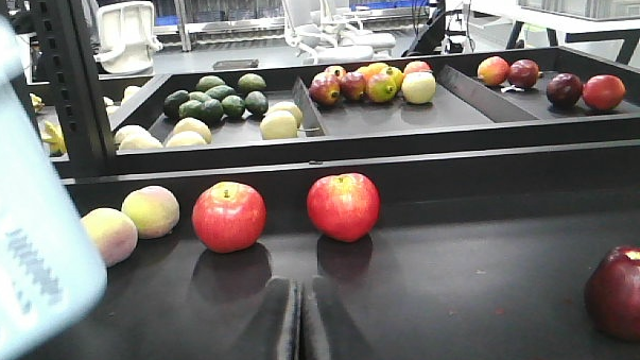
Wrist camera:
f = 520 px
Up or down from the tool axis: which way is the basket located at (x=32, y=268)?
Down.

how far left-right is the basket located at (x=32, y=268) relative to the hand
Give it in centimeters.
Left by 16.0 centimeters.

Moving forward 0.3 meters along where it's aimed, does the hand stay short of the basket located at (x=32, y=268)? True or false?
False.

